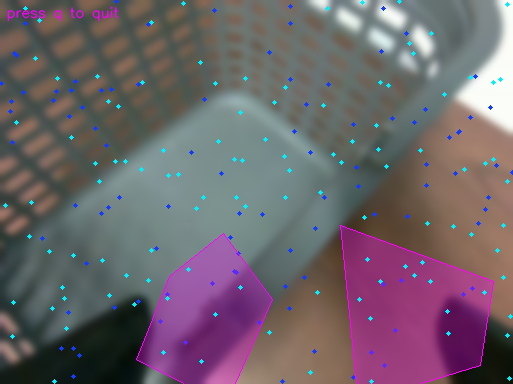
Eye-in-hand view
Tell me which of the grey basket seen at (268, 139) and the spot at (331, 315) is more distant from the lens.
the grey basket seen at (268, 139)

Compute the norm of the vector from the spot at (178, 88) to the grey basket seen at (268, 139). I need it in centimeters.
13 cm

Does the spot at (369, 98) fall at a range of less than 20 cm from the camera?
no

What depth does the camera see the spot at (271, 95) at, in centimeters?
45 cm

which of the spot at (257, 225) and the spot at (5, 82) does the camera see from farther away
the spot at (257, 225)

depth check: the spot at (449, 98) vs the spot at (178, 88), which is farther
the spot at (178, 88)

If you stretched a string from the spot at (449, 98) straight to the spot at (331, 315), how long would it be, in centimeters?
29 cm

